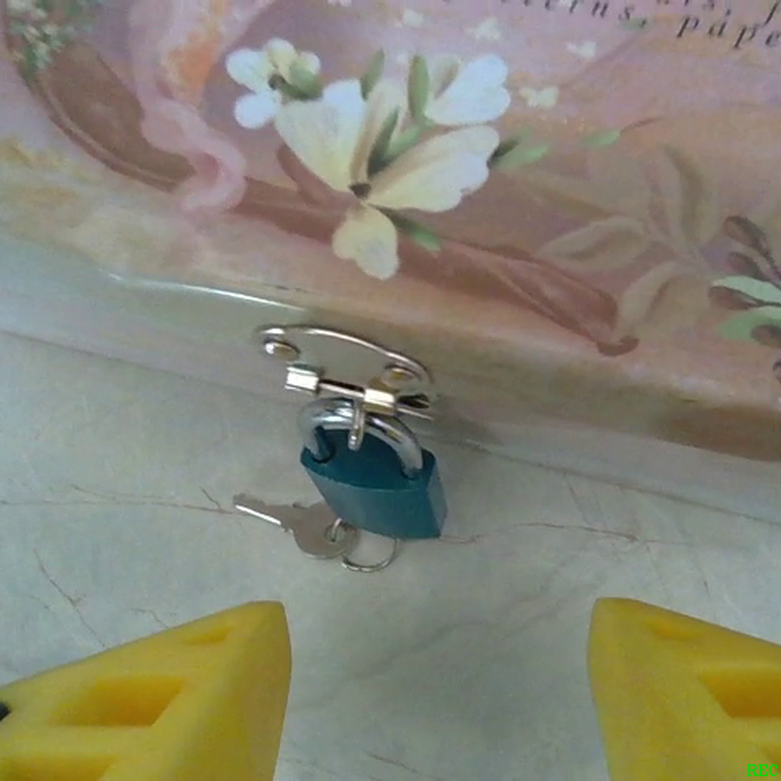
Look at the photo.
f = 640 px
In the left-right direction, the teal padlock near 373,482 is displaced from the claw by 0.4 inches left.
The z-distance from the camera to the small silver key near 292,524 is 5.9 inches.
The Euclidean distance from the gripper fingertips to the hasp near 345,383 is 1.5 inches.
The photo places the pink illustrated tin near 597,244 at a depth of 2.8 inches.
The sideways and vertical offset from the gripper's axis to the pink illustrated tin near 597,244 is 0.7 inches right and 2.2 inches up.
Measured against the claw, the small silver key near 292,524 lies left.
